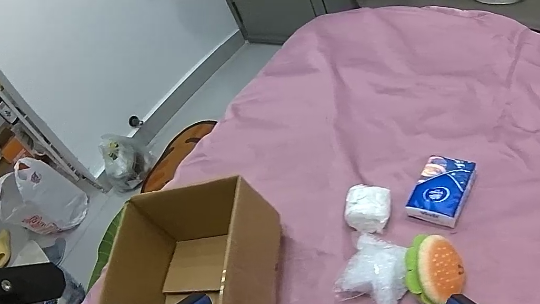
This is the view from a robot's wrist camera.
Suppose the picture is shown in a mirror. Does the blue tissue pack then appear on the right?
no
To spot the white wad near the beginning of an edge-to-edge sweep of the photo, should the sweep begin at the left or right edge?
right
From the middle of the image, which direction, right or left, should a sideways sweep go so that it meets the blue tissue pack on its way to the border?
right
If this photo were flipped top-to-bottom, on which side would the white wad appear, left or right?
right
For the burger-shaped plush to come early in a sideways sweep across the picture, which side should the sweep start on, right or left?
right
